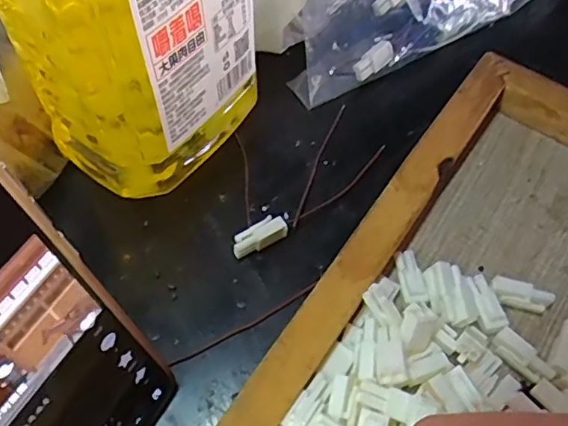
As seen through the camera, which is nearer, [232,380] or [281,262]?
[232,380]

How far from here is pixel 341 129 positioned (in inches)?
11.90

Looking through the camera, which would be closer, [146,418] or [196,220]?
[146,418]

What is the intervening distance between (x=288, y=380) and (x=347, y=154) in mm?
127

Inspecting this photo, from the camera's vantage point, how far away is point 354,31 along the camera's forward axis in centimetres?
32.7

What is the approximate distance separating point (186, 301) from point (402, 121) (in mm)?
152

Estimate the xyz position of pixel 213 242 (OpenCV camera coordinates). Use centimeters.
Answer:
(-3.3, 1.4, 26.4)

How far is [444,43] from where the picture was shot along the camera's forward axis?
1.117 ft

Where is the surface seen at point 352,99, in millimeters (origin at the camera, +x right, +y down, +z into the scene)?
(38, -62, 314)

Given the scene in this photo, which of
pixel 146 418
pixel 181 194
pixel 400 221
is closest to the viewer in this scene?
pixel 146 418

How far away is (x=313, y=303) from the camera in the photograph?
22.6 centimetres

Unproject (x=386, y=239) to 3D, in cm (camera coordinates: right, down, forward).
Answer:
(4.4, 1.1, 24.2)

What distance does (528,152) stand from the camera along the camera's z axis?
0.30 meters

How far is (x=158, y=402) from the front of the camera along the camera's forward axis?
0.22 m

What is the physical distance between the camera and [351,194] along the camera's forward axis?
27.9 centimetres

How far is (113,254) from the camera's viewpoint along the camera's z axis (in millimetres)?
260

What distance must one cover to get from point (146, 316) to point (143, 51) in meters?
0.11

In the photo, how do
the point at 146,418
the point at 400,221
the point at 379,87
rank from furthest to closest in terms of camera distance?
1. the point at 379,87
2. the point at 400,221
3. the point at 146,418

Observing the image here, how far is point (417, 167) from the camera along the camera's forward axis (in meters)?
0.26

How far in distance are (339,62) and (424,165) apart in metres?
0.09

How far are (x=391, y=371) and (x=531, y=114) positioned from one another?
171 mm

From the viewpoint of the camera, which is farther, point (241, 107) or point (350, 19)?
point (350, 19)
